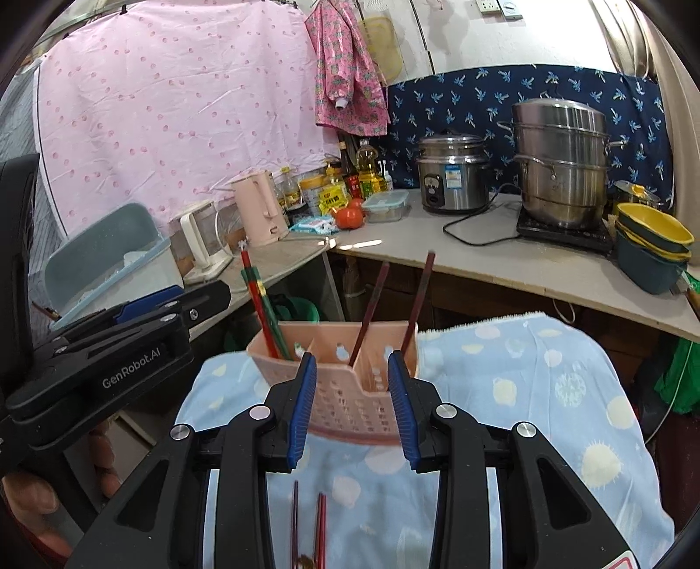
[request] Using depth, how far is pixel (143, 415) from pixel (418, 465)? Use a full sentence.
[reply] Pixel (418, 465) lies at a distance from pixel (143, 415) of about 32.7 inches.
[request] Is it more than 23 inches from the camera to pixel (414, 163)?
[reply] yep
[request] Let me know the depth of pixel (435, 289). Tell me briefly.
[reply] Pixel (435, 289) appears at a camera distance of 29.2 inches.
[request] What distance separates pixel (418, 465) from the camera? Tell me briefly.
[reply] Along the camera's viewing axis, pixel (418, 465) is 2.5 inches out.
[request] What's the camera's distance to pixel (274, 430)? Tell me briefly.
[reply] The scene depth at pixel (274, 430) is 2.8 inches.
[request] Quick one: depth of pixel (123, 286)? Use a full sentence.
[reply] From where the picture was taken, pixel (123, 286) is about 17.8 inches away.
